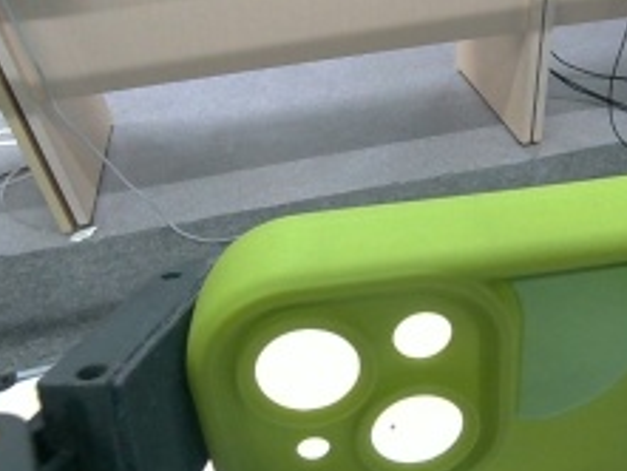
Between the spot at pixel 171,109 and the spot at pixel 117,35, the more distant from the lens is the spot at pixel 171,109.
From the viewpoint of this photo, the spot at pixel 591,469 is 0.09 m away.
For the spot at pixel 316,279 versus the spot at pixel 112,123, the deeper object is the spot at pixel 112,123.
